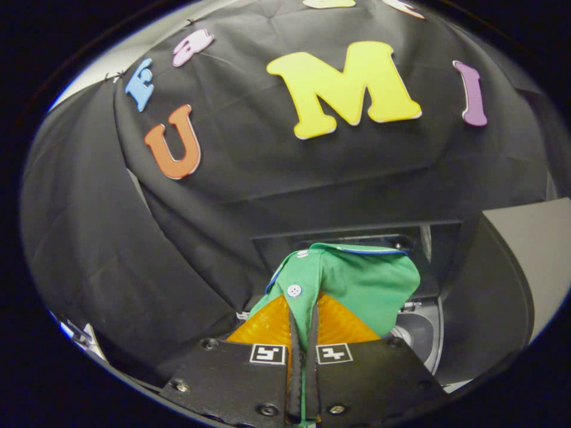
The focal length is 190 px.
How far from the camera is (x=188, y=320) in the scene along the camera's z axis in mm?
855

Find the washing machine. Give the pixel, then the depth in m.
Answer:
[424,333], 0.222 m

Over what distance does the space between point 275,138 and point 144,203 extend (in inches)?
28.40

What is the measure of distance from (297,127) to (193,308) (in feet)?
3.781

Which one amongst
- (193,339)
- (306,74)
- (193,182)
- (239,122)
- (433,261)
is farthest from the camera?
(193,339)

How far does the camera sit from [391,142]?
431 millimetres

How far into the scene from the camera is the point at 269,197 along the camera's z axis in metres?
0.635

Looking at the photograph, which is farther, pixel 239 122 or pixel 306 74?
pixel 239 122

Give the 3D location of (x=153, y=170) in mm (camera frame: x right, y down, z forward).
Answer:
(-586, -218, 669)

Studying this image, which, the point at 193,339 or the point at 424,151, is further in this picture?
the point at 193,339

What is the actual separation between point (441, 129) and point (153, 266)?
132.0 centimetres

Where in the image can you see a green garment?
[363, 282]

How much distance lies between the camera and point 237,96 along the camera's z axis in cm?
45.6

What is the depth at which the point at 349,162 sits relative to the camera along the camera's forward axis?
0.500 meters

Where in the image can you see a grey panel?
(544, 249)

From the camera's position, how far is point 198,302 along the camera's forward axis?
3.044ft

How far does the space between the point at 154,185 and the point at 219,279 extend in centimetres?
65.9

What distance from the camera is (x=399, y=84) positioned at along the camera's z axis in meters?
0.314

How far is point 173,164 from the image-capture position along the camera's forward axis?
63.9 centimetres

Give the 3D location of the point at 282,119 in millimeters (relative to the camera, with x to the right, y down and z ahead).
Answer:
(-16, -302, 475)
